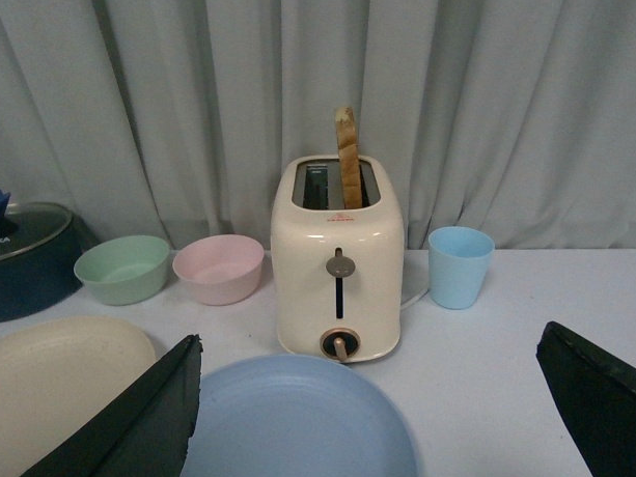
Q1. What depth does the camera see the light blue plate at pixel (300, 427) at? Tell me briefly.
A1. Close to 363 mm.

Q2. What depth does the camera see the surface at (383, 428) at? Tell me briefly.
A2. Close to 348 mm.

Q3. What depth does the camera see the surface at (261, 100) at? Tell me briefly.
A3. Close to 493 mm.

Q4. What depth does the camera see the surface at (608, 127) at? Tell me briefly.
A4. Close to 505 mm.

